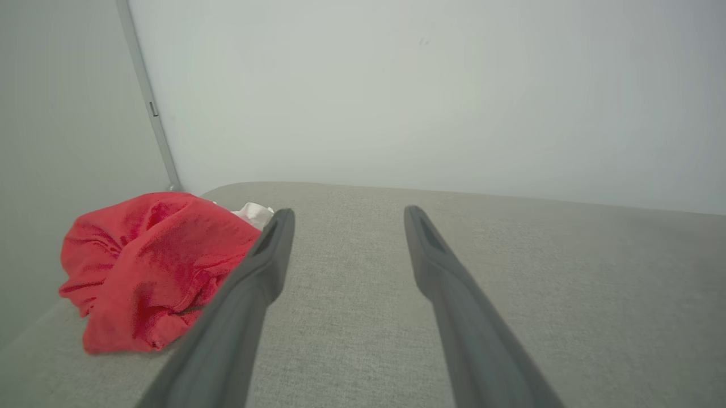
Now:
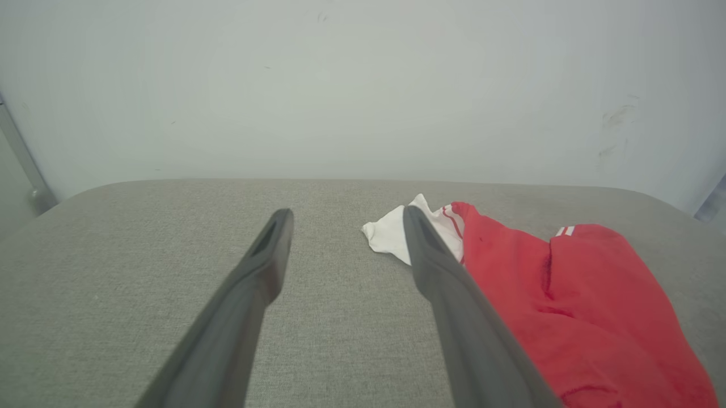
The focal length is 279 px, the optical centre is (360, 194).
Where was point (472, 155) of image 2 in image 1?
[570, 175]
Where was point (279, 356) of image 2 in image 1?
[407, 332]
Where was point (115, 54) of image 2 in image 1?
[249, 76]
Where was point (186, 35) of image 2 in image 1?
[306, 61]
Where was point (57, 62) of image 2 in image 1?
[203, 82]
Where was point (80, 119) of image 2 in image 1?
[214, 129]
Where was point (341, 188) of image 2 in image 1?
[438, 198]
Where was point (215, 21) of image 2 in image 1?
[332, 49]
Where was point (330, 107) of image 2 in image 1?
[424, 124]
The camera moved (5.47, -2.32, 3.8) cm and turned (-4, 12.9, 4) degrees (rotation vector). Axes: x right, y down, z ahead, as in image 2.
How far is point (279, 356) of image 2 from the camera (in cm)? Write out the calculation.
In image 1: (407, 332)
Lens distortion: small
Without the rotation = (407, 332) rotated by (4, -12.9, -4) degrees = (352, 305)
Shift in x = 352 − 279 = 73 px
Pixels from centre = 352 − 360 = -8 px
Depth = (focal length × move right − pixels from centre × move ahead) / shift = (279 × 5.47 − (-8) × 3.8) / 73 = (1526.13 − (-30.4)) / 73 = 1556.53 / 73 = 21.3 cm
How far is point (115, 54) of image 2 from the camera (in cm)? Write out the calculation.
In image 1: (249, 76)
Lens distortion: too large to triangulate
Estimated depth ≈ 51.4 cm
